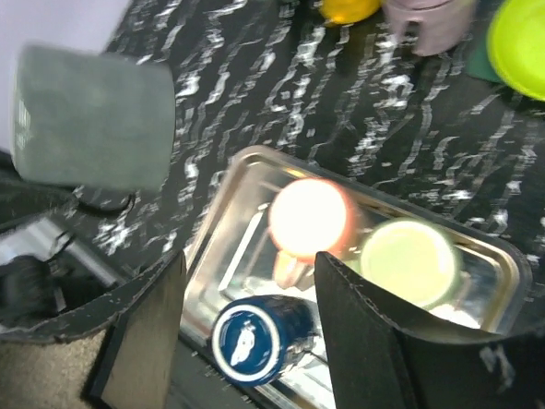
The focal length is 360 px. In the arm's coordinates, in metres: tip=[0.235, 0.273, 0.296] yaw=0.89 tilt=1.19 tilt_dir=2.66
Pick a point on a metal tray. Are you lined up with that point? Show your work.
Metal tray: pixel (232, 252)
Spot straight below the gripper: (368, 290)
Offset right in the image ≈ -0.165 m
Offset up in the image ≈ 0.053 m
Image right, in the arm's axes = (cos(yaw), sin(yaw)) = (cos(0.89), sin(0.89)) = (0.629, 0.777)
Image up, in the arm's axes = (-sin(yaw), cos(yaw)) = (-0.777, 0.629)
Move = offset right × image right + offset up × image up = -0.165 × (0.629, 0.777) + 0.053 × (-0.777, 0.629) = (-0.145, -0.095) m
New position = tip + move = (0.235, 0.273) + (-0.145, -0.095) = (0.090, 0.178) m
Distance to move = √((-0.145)² + (-0.095)²) = 0.173 m
Lined up (within 0.02 m)? 0.173 ≥ 0.02, so no
